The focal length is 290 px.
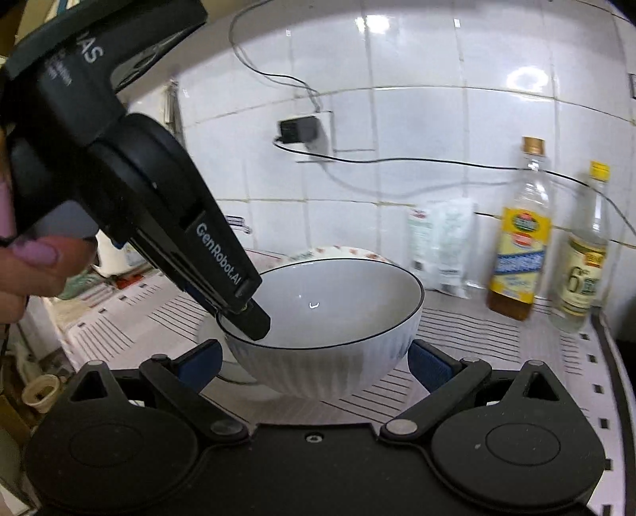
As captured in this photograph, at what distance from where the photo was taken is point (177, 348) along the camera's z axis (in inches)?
14.96

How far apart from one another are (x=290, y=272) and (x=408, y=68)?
1.315 ft

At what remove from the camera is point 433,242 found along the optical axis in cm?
42.8

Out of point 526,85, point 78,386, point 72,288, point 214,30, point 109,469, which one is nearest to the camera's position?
point 109,469

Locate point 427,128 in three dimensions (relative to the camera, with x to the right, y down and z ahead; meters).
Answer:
(0.180, -0.232, 0.398)

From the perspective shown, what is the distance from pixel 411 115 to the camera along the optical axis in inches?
15.77

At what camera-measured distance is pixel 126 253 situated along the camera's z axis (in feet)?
1.928

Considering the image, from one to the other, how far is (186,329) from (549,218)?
0.547m

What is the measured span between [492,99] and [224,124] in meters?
0.544

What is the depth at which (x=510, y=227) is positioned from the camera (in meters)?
0.334

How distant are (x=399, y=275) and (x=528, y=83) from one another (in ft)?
1.327

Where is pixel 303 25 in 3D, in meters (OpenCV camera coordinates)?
(-0.016, -0.462, 0.399)

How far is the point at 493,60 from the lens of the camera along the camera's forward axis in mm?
289

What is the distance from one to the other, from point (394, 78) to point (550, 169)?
11.22 inches

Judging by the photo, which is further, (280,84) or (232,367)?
(280,84)

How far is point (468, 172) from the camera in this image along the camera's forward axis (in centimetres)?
39.7

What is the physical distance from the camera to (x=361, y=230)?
1.766 ft

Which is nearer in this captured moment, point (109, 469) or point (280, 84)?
point (109, 469)

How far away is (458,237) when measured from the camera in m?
0.409

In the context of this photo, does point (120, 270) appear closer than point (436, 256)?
No

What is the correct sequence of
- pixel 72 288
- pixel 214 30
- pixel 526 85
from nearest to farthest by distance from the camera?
pixel 526 85 → pixel 214 30 → pixel 72 288

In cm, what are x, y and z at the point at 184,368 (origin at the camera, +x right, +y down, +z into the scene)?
(-4.7, 3.4, 9.7)

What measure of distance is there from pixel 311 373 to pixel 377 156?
1.446 feet
